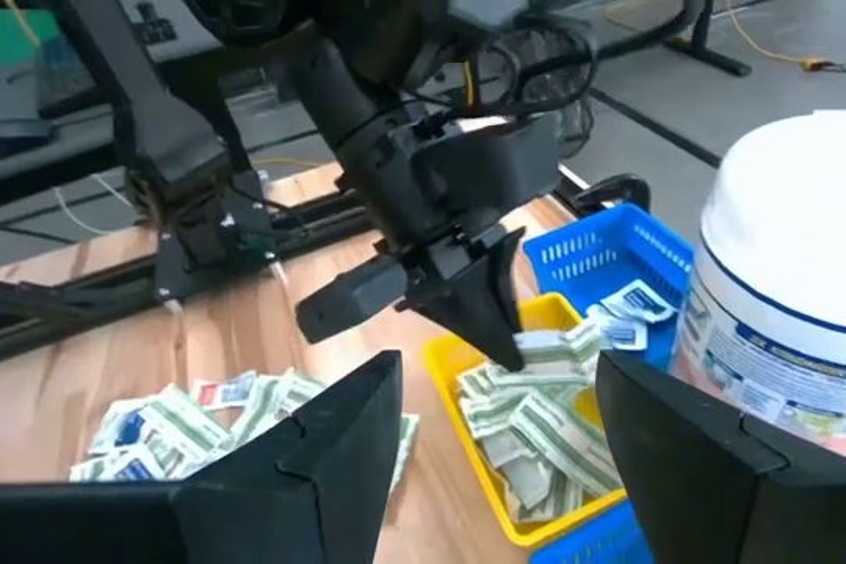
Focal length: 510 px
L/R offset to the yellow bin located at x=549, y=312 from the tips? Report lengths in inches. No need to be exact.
I'd say 2 inches right.

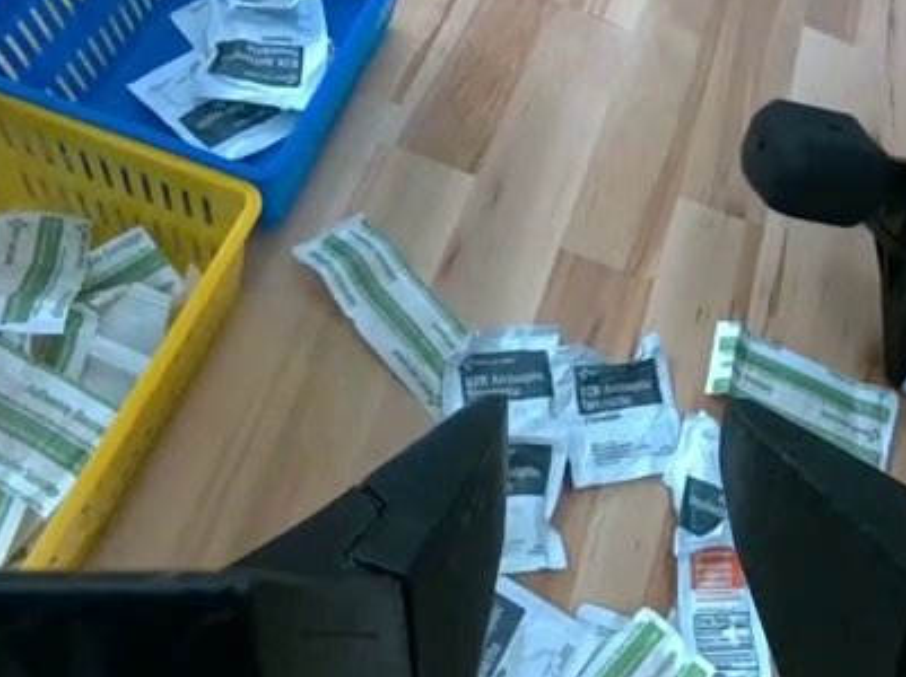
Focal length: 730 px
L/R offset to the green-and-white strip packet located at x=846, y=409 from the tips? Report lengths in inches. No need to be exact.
I'd say 4 inches right.

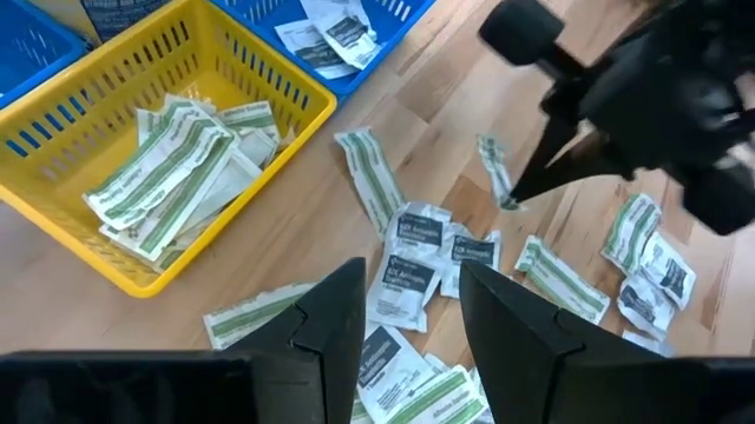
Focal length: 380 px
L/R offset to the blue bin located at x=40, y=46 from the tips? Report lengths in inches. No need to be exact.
I'd say 8 inches left.

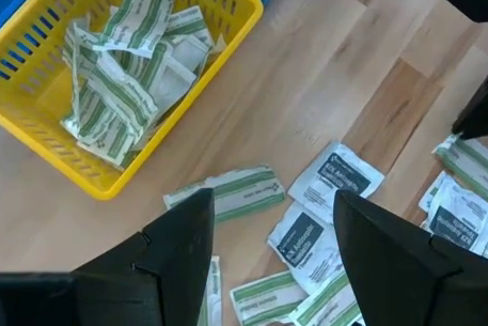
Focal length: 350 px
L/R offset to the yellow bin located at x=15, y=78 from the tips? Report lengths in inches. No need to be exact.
I'd say 6 inches left.

